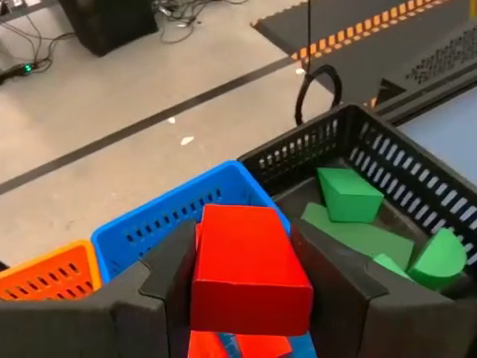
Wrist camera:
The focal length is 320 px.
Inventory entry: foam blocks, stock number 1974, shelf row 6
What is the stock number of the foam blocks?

1974

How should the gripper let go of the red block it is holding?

Lower it close to where it should rest, then open the fingers slowly so it doesn't drop or bounce.

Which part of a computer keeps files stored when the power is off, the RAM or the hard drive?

The hard drive

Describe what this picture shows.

A gripper holds a red block above a blue bin, with an orange bin to the left and a black bin of green blocks to the right.

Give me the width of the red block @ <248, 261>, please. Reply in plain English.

About 2.9 centimeters, judging by the image.

